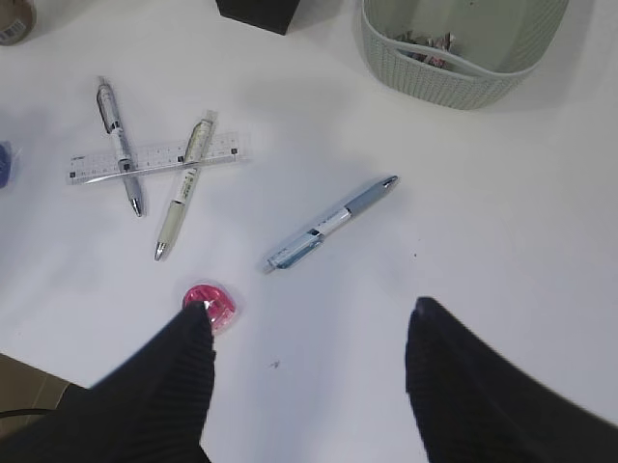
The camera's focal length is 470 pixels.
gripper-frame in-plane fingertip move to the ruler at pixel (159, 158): Left by 0.13 meters; down by 0.06 meters.
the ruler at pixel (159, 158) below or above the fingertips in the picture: Above.
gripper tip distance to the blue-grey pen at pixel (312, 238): 0.29 meters.
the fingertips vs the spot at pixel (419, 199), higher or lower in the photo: Lower.
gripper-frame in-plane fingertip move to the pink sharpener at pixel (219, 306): Left by 0.07 meters; down by 0.16 meters.
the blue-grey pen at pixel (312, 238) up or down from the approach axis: Down.
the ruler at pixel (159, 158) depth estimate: 0.44 meters.
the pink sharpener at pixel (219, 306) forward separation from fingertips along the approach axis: 0.23 meters.
